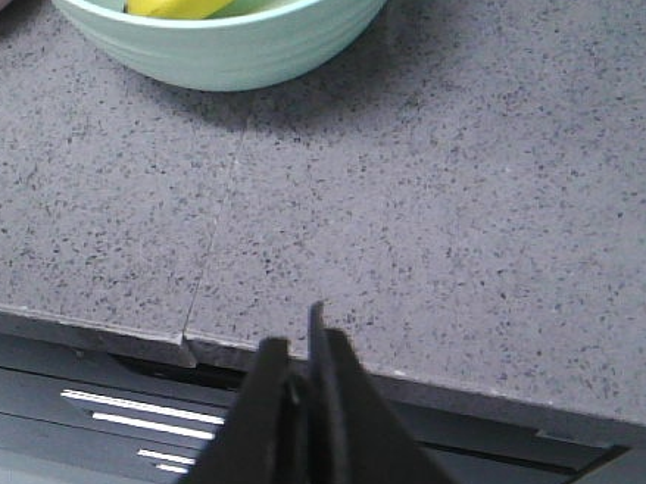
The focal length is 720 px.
Is the surface at x=595, y=59 less than 49 centimetres away from where the picture was taken? (yes/no) Answer: Yes.
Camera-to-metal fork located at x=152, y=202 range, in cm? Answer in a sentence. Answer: I can't see the metal fork here.
What's the depth of the bowl located at x=268, y=34 in this frame, in cm? Answer in a sentence. Answer: The bowl located at x=268, y=34 sits about 28.6 centimetres away.
What's the depth of the surface at x=543, y=240 in this frame, in cm? Tell me briefly. Answer: About 33.6 centimetres from the camera.
